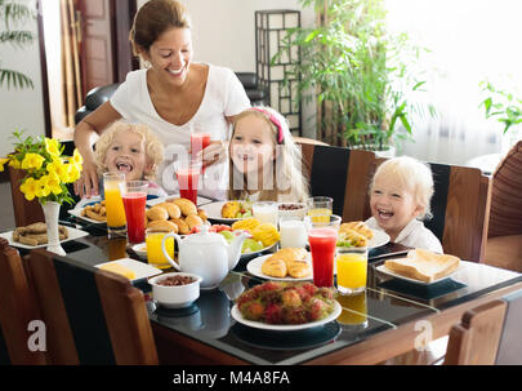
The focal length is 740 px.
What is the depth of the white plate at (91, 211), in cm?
259.2
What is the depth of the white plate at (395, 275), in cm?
177.7
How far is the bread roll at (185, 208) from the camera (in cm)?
228.3
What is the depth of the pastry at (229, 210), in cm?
240.0
